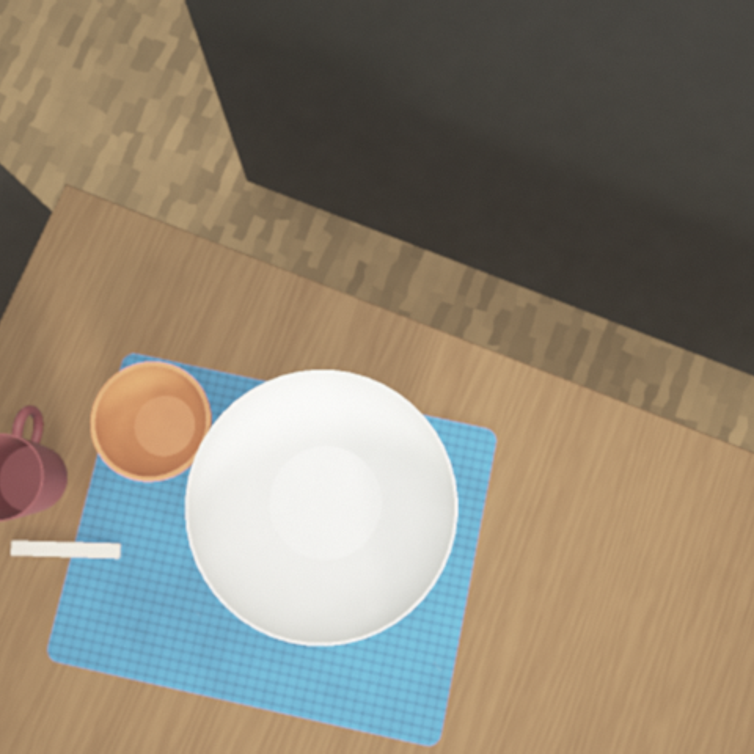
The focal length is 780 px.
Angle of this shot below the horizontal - 82 degrees
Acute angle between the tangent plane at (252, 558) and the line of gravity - 41 degrees
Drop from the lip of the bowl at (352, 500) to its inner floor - 106 mm
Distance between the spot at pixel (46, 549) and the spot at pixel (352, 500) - 313 mm
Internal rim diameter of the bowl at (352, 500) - 237 mm
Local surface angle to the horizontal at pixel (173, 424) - 0 degrees
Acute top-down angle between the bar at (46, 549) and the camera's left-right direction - 1 degree
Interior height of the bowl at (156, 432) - 57 mm
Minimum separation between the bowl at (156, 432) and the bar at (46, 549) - 79 mm
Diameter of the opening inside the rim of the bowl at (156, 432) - 107 mm
